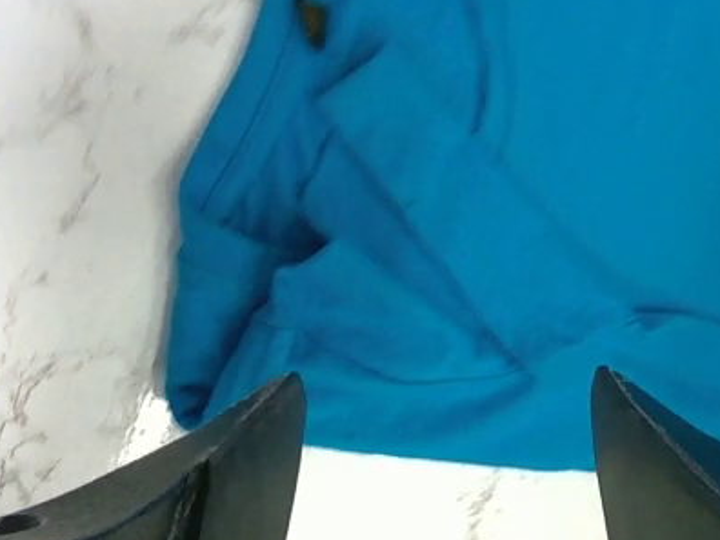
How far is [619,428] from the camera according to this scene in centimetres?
11.9

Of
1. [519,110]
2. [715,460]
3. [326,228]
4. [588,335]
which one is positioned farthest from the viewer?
[588,335]

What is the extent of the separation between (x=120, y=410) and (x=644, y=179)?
262 mm

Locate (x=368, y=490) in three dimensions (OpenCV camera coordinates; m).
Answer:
(0.004, 0.095, 0.307)

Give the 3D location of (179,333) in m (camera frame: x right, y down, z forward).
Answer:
(-0.061, 0.022, 0.253)

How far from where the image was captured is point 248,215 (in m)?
0.258

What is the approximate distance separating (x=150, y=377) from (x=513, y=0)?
8.14 inches

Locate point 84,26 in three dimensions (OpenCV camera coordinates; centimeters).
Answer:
(-8.3, -7.4, 23.1)

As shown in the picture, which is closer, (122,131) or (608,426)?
(608,426)

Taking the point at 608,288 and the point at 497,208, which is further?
the point at 608,288

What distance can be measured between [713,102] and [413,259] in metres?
0.207

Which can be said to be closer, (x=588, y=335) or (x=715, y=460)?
(x=715, y=460)

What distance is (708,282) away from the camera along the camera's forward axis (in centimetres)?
38.8

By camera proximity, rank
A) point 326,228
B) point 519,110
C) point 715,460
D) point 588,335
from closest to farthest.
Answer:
point 715,460 → point 326,228 → point 519,110 → point 588,335

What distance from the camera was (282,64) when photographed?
25.5 cm

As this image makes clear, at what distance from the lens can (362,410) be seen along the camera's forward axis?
0.290 meters

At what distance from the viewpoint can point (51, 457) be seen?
24.5 cm

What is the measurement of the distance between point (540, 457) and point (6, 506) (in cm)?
23.1

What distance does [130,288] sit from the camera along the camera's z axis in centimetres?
24.8

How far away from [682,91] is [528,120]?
4.20 inches

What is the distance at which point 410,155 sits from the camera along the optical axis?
0.920 ft

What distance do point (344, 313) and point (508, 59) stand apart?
0.129m

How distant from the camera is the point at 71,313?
24.1 centimetres
